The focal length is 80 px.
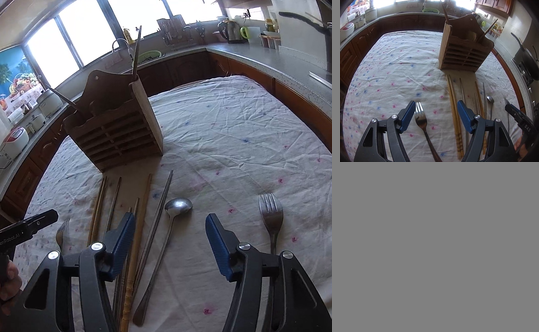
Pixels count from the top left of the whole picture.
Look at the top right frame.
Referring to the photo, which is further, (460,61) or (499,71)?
(499,71)

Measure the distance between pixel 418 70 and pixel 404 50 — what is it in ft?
0.42

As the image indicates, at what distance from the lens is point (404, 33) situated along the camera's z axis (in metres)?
0.36

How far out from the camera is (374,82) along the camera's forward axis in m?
0.17

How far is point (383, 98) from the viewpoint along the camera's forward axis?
0.518 feet

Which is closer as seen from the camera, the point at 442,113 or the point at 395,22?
the point at 442,113

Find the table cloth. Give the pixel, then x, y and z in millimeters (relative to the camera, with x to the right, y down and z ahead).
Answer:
(396, 62), at (-133, -65, 228)

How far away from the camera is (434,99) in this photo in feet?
0.60

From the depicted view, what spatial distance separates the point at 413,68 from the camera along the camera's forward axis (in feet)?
0.74

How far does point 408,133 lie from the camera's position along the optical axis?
128mm

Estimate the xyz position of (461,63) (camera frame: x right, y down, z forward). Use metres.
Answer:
(0.080, -0.057, 0.223)

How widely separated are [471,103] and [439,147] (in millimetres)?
144

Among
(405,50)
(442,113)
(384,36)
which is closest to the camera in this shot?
(442,113)

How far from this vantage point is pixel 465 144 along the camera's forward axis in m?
0.13

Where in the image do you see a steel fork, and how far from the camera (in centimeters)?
[420, 119], 14.0 centimeters

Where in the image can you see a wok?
(530,59)

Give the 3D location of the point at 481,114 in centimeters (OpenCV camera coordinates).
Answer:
(12.9, 9.1, 17.6)

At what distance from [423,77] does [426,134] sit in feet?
0.48

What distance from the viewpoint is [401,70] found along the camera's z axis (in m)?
0.21

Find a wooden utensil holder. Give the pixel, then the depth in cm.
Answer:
(464,50), 18.1 cm
